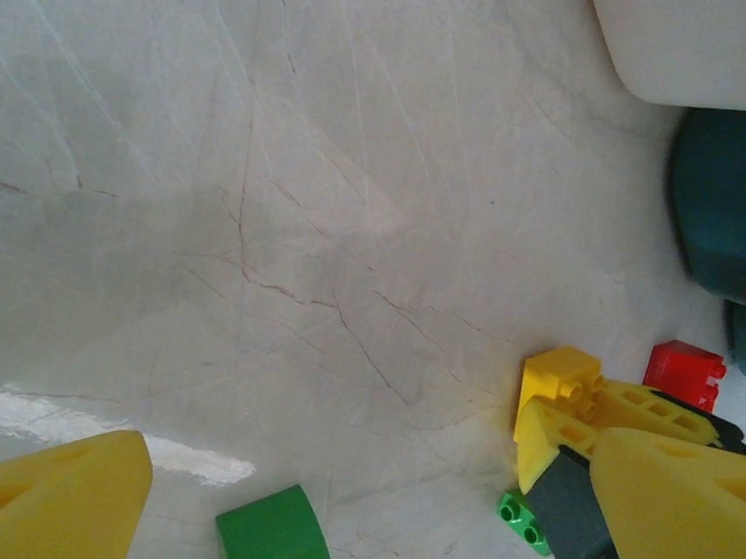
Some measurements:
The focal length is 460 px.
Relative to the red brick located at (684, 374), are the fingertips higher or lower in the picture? In the picture, the fingertips appear lower than the red brick located at (684, 374).
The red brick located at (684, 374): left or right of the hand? Right!
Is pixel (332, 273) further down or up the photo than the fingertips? In the photo, pixel (332, 273) appears further up.
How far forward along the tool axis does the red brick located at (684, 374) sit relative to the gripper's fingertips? The red brick located at (684, 374) is 165 millimeters ahead.
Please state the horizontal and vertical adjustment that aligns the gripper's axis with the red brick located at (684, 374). The sideways and vertical offset from the gripper's axis to the red brick located at (684, 374) is 203 millimeters to the right and 108 millimeters down.
